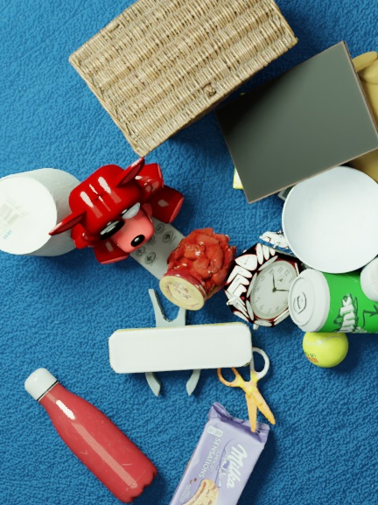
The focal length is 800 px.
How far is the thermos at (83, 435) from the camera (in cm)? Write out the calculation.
Opposite edges: (29, 375), (143, 489)
Actual span parallel to the image plane ≈ 24.1 cm
Span in pixels = √((143 − 29)² + (489 − 375)²) = 161 px
Depth = focal length × actual span ÷ span in pixels = 800 × 24.1 ÷ 161 = 119.8 cm
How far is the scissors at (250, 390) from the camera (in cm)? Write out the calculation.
Opposite edges: (218, 368), (256, 432)
Actual span parallel to the image plane ≈ 11.0 cm
Span in pixels = √((256 − 218)² + (432 − 368)²) = 74 px
Depth = focal length × actual span ÷ span in pixels = 800 × 11.0 ÷ 74 = 118.9 cm
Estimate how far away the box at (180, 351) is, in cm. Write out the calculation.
Opposite edges: (109, 352), (251, 343)
Actual span parallel to the image plane ≈ 20.9 cm
Span in pixels = √((251 − 109)² + (352 − 343)²) = 142 px
Depth = focal length × actual span ÷ span in pixels = 800 × 20.9 ÷ 142 = 117.7 cm
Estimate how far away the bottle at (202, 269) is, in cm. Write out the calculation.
Opposite edges: (211, 228), (175, 305)
Actual span parallel to the image plane ≈ 12.1 cm
Span in pixels = √((211 − 175)² + (305 − 228)²) = 85 px
Depth = focal length × actual span ÷ span in pixels = 800 × 12.1 ÷ 85 = 113.9 cm
